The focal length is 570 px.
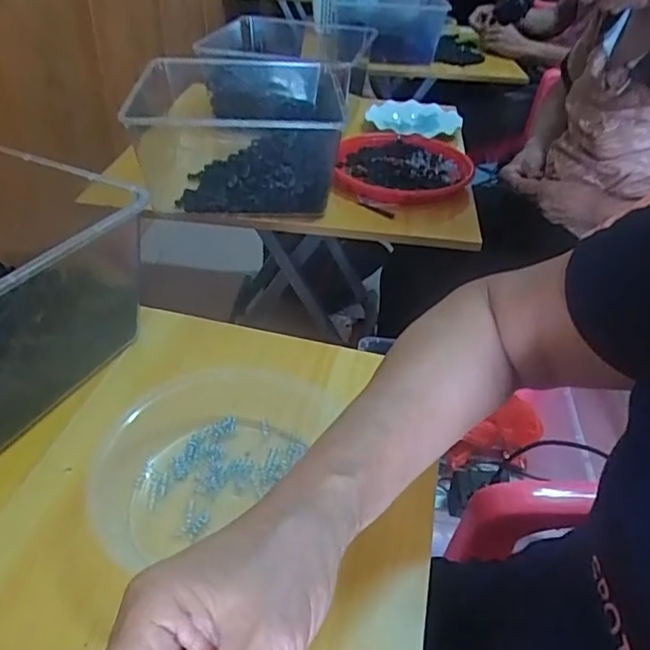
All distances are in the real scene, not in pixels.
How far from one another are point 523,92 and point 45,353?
156.0 centimetres

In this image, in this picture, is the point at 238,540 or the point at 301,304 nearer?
the point at 238,540

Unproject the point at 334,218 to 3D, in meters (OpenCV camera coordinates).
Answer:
(0.013, -0.153, 0.821)

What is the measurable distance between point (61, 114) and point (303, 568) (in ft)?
4.228

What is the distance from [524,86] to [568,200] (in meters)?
0.915

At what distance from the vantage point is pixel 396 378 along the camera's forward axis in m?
0.332

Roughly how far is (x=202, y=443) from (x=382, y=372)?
178mm

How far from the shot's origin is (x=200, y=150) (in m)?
1.104

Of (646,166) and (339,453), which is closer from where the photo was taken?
(339,453)

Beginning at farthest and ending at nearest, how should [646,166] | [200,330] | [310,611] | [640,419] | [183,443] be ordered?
[646,166]
[200,330]
[183,443]
[640,419]
[310,611]

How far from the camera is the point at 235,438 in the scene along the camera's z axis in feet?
1.516

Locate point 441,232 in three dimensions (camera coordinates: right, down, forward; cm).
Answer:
(18.0, -14.3, 88.3)

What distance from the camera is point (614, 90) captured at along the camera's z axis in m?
0.793

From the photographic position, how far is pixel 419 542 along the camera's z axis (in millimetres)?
403

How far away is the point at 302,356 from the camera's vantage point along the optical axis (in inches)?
22.58

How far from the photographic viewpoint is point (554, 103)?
980 millimetres

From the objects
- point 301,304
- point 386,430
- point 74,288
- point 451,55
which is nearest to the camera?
point 386,430

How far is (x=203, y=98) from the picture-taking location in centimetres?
104.1

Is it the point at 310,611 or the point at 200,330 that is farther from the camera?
the point at 200,330

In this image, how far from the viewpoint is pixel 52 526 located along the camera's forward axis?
388 millimetres

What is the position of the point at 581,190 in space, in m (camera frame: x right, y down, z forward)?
(0.379, -0.199, 0.841)

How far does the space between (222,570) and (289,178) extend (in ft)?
2.304

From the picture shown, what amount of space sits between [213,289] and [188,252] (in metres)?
0.158
